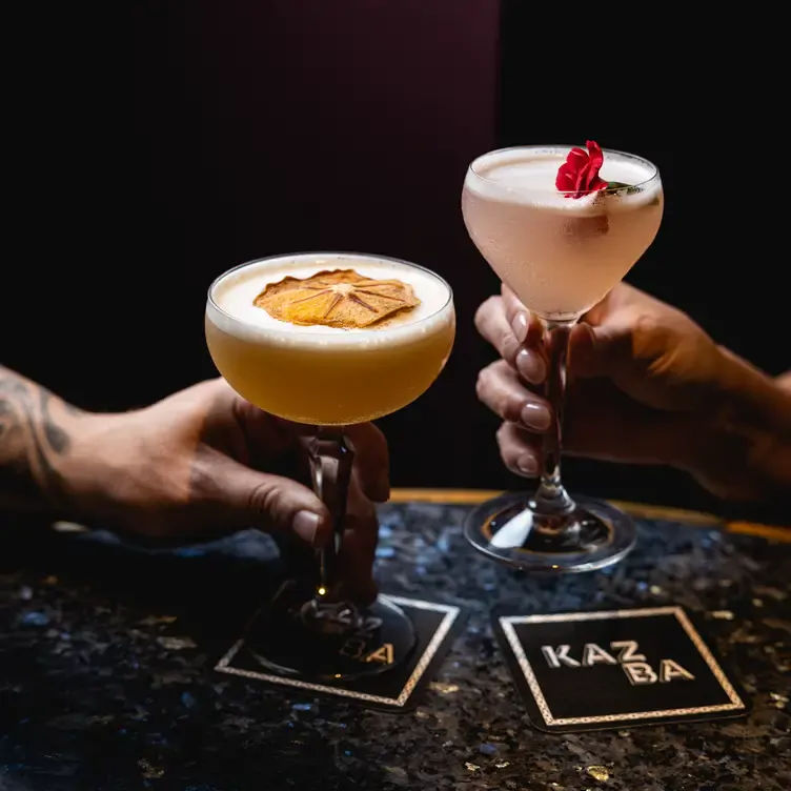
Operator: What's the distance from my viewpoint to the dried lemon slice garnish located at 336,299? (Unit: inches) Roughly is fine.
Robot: 24 in
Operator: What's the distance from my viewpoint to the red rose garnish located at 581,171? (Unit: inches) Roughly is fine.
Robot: 25 in
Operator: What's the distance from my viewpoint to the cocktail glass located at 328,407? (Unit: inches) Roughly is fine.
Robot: 24 in
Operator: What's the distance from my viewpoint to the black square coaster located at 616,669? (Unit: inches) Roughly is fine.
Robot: 25 in
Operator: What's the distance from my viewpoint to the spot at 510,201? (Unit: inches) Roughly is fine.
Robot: 25 in
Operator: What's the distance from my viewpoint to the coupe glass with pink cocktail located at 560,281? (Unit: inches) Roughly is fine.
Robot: 26 in
